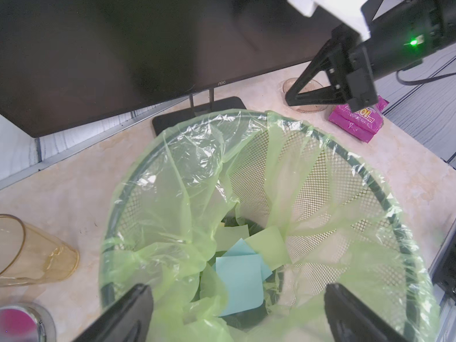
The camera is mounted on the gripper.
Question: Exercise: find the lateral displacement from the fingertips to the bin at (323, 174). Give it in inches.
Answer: 3.8 inches right

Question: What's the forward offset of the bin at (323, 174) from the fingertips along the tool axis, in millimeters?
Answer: 118 millimeters

